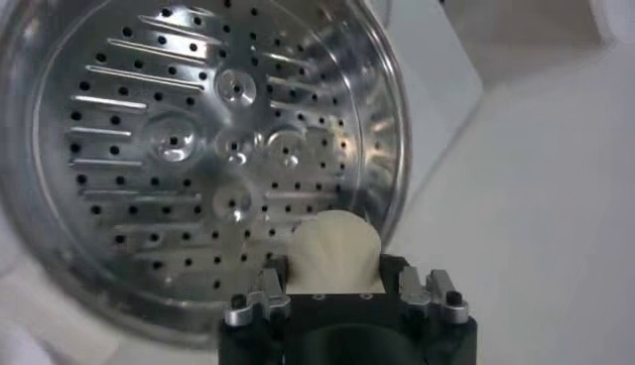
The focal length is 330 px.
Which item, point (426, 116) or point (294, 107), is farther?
point (426, 116)

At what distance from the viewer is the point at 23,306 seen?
0.202m

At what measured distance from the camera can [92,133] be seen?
245 mm

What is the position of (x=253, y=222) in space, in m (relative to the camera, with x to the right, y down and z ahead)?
(-0.063, 0.032, 0.311)

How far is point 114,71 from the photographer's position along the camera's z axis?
25.1 centimetres

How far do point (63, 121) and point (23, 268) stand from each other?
0.104 metres

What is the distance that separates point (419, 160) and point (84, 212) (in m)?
0.523

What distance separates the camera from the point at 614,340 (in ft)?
0.960

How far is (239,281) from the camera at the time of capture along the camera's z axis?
12.00 inches

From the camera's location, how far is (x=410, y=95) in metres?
0.597

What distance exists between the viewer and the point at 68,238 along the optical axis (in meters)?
0.240

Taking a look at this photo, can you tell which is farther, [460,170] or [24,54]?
[460,170]

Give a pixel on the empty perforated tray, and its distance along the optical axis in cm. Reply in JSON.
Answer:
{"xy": [199, 149], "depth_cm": 28.6}

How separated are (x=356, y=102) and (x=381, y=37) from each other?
69 mm

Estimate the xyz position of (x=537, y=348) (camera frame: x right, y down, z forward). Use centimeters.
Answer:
(21.7, 16.0, 32.3)

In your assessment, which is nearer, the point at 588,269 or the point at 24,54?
the point at 24,54

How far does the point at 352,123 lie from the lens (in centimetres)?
34.5

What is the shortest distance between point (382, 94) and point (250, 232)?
0.185m
